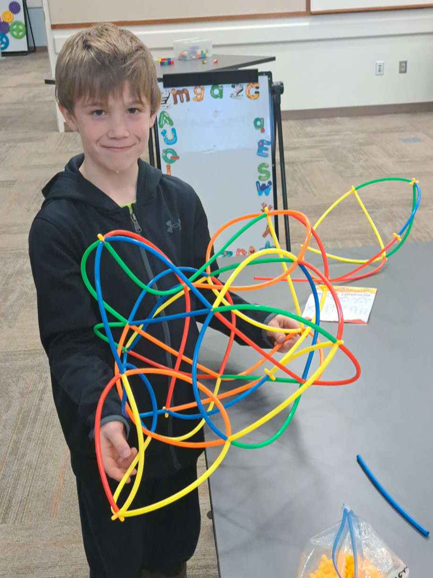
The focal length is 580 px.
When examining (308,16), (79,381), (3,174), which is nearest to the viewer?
(79,381)

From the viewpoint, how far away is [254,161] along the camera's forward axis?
2.44 m

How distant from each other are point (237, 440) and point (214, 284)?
199 mm

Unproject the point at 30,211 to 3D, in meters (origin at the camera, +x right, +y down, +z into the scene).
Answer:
(-1.03, -0.43, 3.25)

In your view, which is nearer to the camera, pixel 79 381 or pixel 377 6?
pixel 79 381

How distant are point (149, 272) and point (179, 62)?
2.25 metres

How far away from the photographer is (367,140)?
13.9 feet

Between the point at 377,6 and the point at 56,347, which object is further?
the point at 377,6

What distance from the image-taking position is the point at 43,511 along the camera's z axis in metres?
1.48

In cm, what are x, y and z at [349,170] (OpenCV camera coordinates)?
(83, -74, 365)

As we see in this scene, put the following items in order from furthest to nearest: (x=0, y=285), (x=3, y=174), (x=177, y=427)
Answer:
(x=3, y=174), (x=0, y=285), (x=177, y=427)

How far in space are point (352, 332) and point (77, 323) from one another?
1.38 feet

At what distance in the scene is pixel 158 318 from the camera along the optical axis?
618mm

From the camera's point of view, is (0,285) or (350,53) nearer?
(0,285)

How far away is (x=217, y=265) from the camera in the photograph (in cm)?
96

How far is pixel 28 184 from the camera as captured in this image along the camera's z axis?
361 centimetres

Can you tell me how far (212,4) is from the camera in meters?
4.44

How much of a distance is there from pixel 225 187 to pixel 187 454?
1.69 meters

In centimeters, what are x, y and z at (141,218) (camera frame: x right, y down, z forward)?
(-11, -10, 85)

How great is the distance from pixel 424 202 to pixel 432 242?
2.14 metres

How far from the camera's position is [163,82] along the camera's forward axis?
2.30m

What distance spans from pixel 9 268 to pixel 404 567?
8.07ft

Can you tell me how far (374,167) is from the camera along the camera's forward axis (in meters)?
3.67
